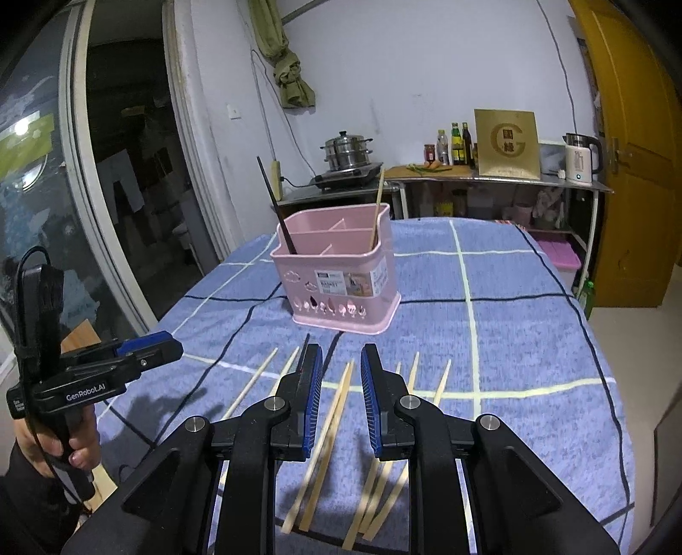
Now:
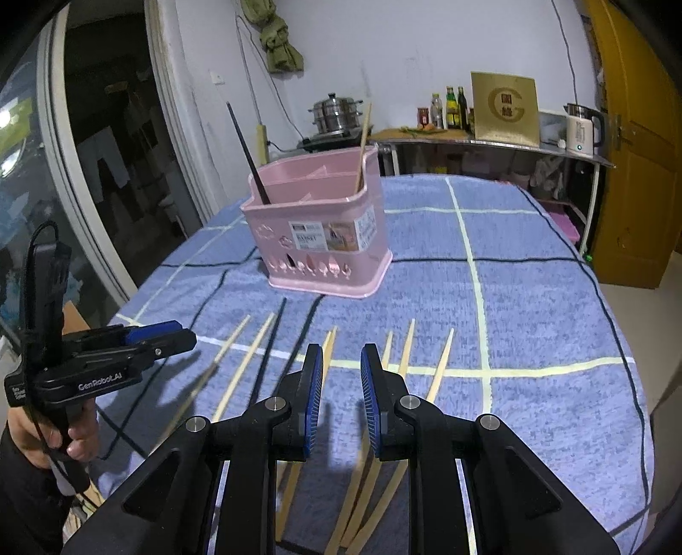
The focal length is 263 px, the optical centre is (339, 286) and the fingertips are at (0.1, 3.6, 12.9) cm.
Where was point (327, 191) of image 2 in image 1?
[346, 244]
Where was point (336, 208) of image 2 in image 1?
[355, 261]
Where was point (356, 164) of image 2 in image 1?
[372, 221]
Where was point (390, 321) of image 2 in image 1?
[398, 354]
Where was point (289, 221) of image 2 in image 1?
[314, 269]
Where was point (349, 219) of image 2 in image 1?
[366, 270]
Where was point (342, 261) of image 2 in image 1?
[359, 303]
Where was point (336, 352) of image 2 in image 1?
[354, 379]
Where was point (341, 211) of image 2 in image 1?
[359, 263]
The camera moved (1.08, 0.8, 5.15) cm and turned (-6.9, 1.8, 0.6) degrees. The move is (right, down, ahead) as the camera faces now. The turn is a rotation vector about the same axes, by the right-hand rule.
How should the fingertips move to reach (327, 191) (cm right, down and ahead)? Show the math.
In image 1: (346, 244)
Lens distortion: too large to triangulate
Depth by eye ≈ 26.9 cm
Right of the camera ≈ -1.3 cm
Down from the camera ≈ -10.1 cm
Offset = (right, down, depth) − fingertips = (-1.3, -10.1, 26.9) − (0.1, 3.6, 12.9) = (-1.4, -13.7, 14.0) cm
Between the fingers? no
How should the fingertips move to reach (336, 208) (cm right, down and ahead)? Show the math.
In image 1: (355, 261)
Lens distortion: too large to triangulate
Depth by eye ≈ 22.3 cm
Right of the camera ≈ -0.2 cm
Down from the camera ≈ -6.9 cm
Offset = (right, down, depth) − fingertips = (-0.2, -6.9, 22.3) − (0.1, 3.6, 12.9) = (-0.3, -10.5, 9.4) cm
Between the fingers? no
